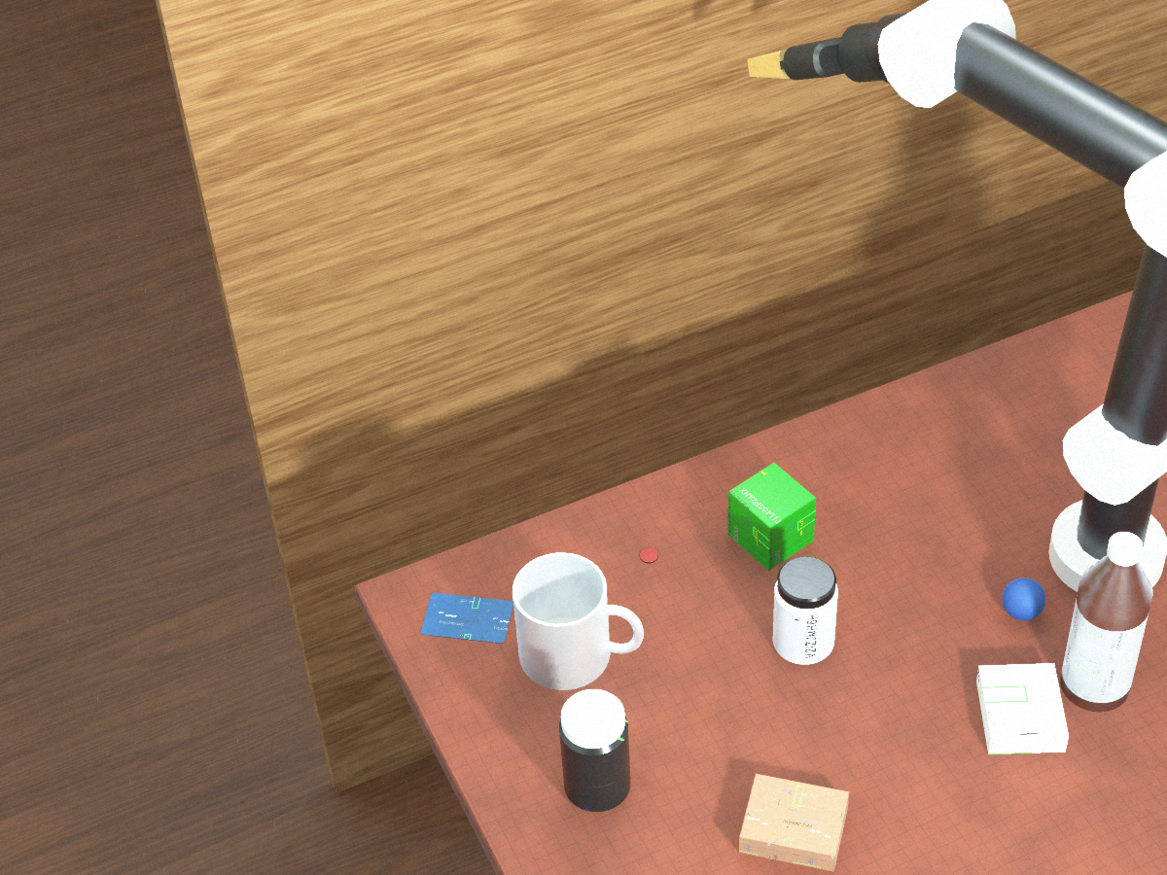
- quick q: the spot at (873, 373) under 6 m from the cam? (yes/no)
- yes
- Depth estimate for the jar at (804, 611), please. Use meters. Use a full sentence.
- The estimated depth of the jar at (804, 611) from the camera is 2.09 m.
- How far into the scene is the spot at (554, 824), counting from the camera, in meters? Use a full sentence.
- In this image, the depth of the spot at (554, 824) is roughly 2.04 m.
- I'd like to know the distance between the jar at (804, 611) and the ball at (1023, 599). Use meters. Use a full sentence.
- Between the jar at (804, 611) and the ball at (1023, 599), the distance is 0.23 m.
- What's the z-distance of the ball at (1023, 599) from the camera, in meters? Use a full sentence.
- The ball at (1023, 599) is at a depth of 2.15 m.
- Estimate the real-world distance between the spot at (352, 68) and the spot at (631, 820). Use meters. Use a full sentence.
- The spot at (631, 820) lies at a distance from the spot at (352, 68) of about 0.79 m.
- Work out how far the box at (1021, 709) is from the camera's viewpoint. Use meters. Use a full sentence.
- The camera is separated from the box at (1021, 709) by 2.07 m.
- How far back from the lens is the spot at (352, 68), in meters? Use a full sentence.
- The z-distance from the camera to the spot at (352, 68) is 2.19 m.
